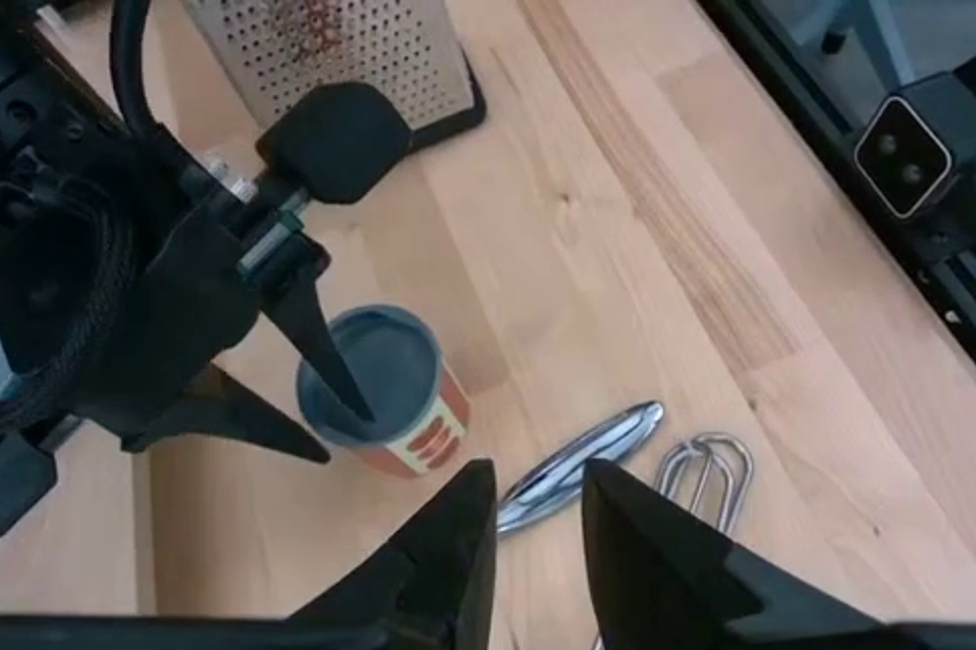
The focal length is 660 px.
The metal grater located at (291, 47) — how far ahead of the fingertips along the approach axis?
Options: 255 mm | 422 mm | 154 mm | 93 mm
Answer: 255 mm
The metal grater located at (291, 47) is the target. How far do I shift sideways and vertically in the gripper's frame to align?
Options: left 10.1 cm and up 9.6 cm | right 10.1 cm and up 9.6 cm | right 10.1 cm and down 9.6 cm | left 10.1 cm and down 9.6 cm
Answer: left 10.1 cm and up 9.6 cm
